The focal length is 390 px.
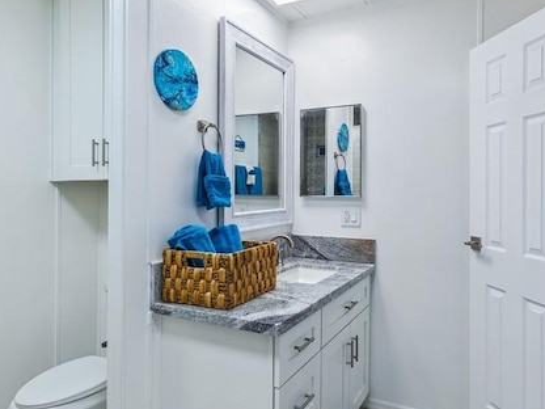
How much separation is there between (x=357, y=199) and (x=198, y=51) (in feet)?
4.06

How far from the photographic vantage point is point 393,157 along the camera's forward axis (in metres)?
2.25

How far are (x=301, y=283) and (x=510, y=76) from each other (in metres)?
1.35

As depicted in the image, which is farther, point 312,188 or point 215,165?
point 312,188

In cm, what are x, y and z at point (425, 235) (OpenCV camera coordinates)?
(87, 17, 219)

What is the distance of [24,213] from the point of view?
2127 millimetres

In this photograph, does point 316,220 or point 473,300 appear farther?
point 316,220

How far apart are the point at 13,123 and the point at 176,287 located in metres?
1.30

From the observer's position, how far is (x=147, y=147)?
1.55 m

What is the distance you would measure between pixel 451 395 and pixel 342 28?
2211 mm

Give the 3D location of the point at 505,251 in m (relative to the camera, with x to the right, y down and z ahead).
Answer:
(1.07, 0.21, 1.77)

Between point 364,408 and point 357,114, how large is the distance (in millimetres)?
1750

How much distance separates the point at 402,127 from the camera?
222 cm

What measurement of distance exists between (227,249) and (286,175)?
873mm

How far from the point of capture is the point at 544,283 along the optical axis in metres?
1.58

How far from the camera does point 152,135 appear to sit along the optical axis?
1561 millimetres

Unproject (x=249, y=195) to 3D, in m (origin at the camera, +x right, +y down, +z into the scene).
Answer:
(-0.12, -0.05, 2.16)

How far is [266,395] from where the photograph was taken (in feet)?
4.58

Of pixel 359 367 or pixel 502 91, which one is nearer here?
pixel 502 91

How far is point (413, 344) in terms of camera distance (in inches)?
88.5

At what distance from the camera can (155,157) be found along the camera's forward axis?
5.18ft
